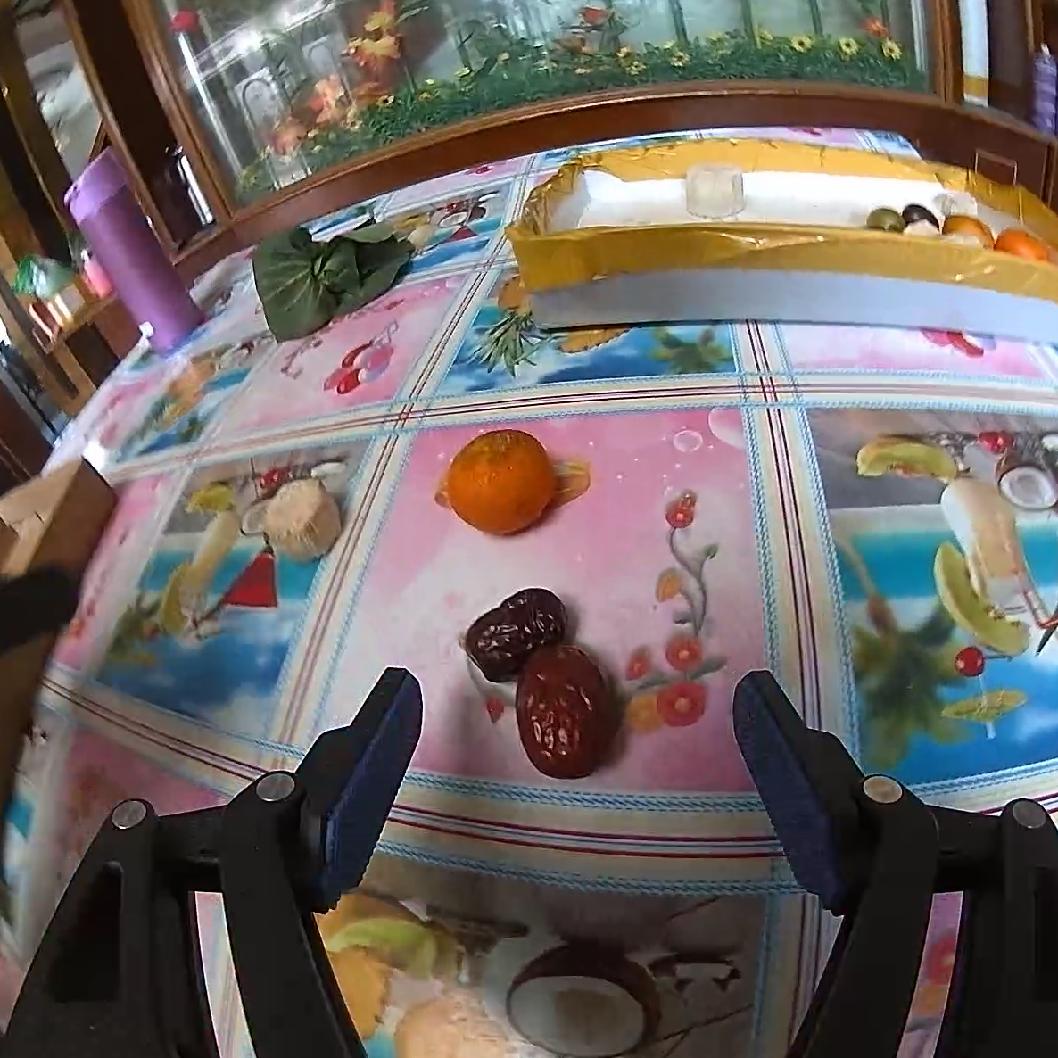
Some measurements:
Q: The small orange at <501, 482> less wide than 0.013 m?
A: no
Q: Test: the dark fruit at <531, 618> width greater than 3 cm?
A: no
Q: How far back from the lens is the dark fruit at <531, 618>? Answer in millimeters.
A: Roughly 133 mm from the viewpoint.
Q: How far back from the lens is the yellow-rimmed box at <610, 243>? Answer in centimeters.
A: Roughly 18.9 cm from the viewpoint.
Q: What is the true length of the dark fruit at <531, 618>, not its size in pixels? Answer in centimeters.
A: Roughly 2.7 cm at its longest.
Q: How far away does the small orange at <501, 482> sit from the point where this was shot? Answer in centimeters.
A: Close to 15.5 cm.
